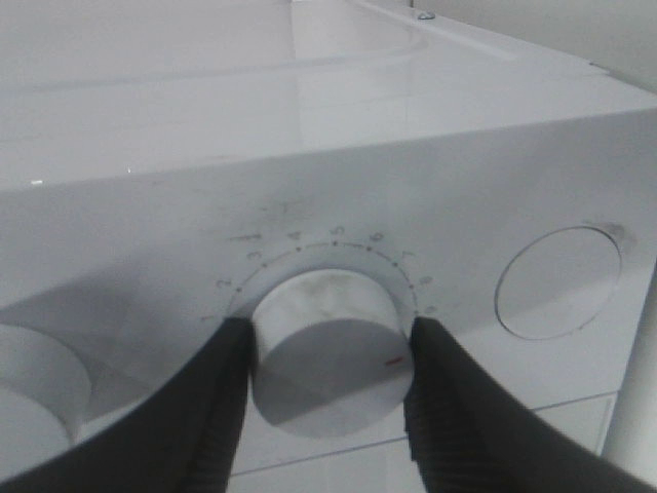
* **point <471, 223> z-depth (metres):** 0.117
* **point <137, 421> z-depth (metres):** 0.073
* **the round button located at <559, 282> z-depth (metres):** 0.133
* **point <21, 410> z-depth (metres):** 0.099
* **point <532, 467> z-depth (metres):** 0.069
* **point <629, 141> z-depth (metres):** 0.118
